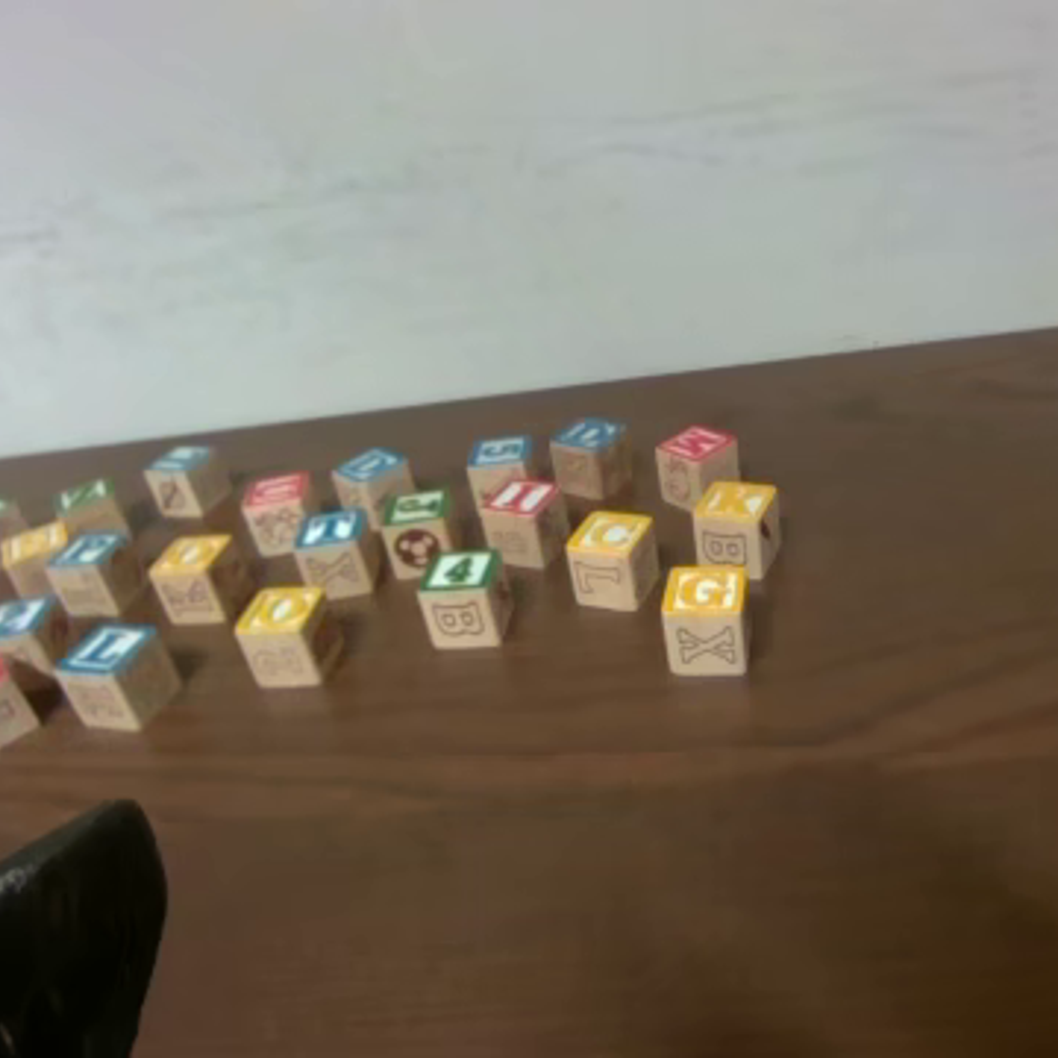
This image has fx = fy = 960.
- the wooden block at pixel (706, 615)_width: 1.2 inches
